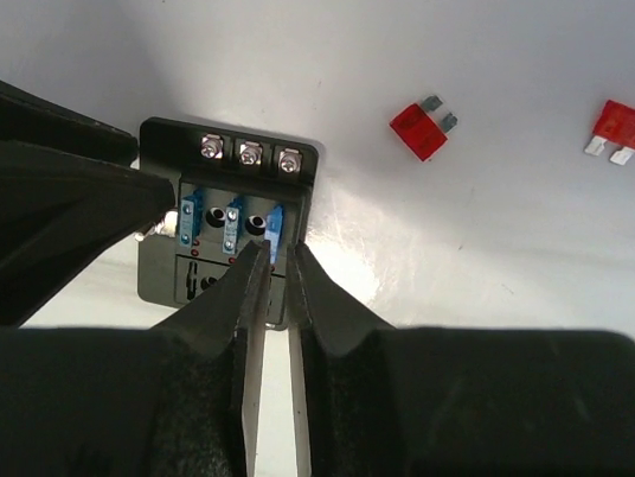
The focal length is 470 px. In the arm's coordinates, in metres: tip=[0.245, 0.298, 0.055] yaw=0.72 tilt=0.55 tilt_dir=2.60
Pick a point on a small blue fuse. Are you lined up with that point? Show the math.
Small blue fuse: pixel (275, 221)
Spot straight below the gripper: (280, 225)
Gap right in the picture ≈ -0.002 m
Gap up in the picture ≈ 0.001 m
Picture right, in the arm's axes = (cos(yaw), sin(yaw)) = (cos(0.72), sin(0.72)) = (0.752, 0.659)
Picture up, in the arm's axes = (-sin(yaw), cos(yaw)) = (-0.659, 0.752)
Move = gap right × picture right + gap up × picture up = -0.002 × (0.752, 0.659) + 0.001 × (-0.659, 0.752) = (-0.002, -0.001) m
Target = tip + move = (0.245, 0.298) + (-0.002, -0.001) = (0.243, 0.297) m
Length of the move = √((-0.002)² + (-0.001)²) = 0.002 m
Lined up (within 0.02 m)? 0.002 < 0.02, so yes
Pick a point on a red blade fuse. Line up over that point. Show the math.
Red blade fuse: pixel (622, 126)
Spot straight below the gripper: (280, 225)
Gap right in the picture ≈ 0.113 m
Gap up in the picture ≈ 0.036 m
Picture right, in the arm's axes = (cos(yaw), sin(yaw)) = (cos(0.72), sin(0.72)) = (0.752, 0.659)
Picture up, in the arm's axes = (-sin(yaw), cos(yaw)) = (-0.659, 0.752)
Move = gap right × picture right + gap up × picture up = 0.113 × (0.752, 0.659) + 0.036 × (-0.659, 0.752) = (0.061, 0.102) m
Target = tip + move = (0.245, 0.298) + (0.061, 0.102) = (0.306, 0.400) m
Length of the move = √(0.061² + 0.102²) = 0.119 m
Lined up before moving (within 0.02 m)? 0.119 ≥ 0.02, so no
